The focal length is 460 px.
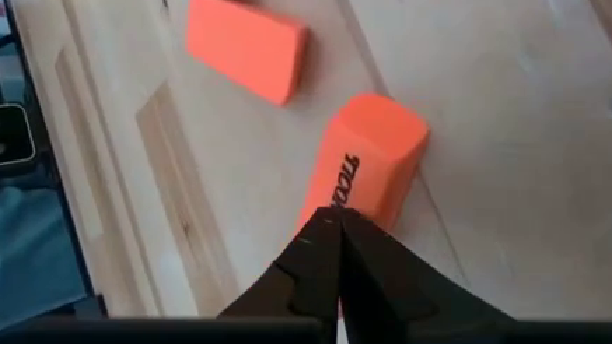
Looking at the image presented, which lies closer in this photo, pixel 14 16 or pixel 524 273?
pixel 524 273

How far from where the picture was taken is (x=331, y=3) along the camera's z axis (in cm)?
11.4

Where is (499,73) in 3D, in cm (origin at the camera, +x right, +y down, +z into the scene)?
(3.8, -1.9, 8.8)

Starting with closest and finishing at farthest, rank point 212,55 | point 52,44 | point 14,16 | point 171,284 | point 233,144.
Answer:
point 212,55 → point 233,144 → point 171,284 → point 52,44 → point 14,16

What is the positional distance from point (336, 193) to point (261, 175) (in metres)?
0.045

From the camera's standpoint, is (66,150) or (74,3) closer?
(74,3)

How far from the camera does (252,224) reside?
15.9 centimetres

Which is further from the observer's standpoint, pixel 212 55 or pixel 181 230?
pixel 181 230

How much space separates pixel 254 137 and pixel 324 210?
0.176 feet

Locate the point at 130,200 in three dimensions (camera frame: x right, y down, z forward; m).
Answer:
(-0.091, 0.015, 0.235)

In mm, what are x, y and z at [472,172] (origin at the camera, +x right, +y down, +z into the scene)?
(35, 0, 97)

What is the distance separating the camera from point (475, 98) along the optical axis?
9.3cm

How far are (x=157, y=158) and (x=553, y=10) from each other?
0.549 feet

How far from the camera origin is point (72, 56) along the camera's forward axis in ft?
0.838

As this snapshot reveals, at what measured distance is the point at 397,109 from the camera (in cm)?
10.5

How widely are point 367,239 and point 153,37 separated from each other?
0.142 meters

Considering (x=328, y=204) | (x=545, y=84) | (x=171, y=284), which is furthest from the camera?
(x=171, y=284)

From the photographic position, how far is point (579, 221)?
8.4 cm

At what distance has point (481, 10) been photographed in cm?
8.8

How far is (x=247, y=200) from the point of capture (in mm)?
158

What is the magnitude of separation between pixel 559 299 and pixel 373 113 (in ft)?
0.174

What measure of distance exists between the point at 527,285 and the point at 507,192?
0.064ft

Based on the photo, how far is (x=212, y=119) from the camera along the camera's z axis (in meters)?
0.164
